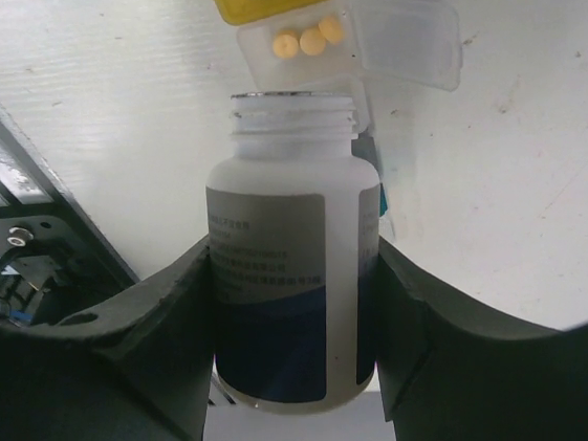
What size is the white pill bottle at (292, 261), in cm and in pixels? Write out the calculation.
Actual size ≈ 8.4 cm
Edges: (292, 92), (292, 413)
Apparent size = 413 - 92 = 321 px
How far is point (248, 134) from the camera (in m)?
0.104
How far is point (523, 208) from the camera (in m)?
0.238
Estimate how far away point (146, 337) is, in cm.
7.1
